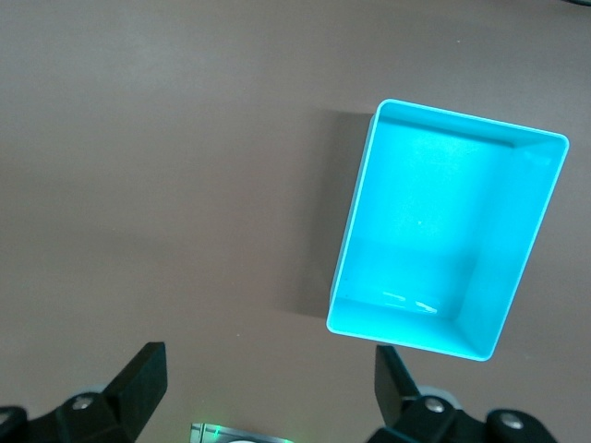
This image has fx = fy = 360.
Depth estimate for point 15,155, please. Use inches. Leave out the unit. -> 22.3
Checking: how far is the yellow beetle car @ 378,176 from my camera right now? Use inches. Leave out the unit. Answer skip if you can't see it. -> skip
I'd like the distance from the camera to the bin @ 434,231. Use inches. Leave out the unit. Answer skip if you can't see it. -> 22.3
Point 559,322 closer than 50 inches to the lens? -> Yep
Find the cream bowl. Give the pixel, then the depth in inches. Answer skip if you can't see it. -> skip
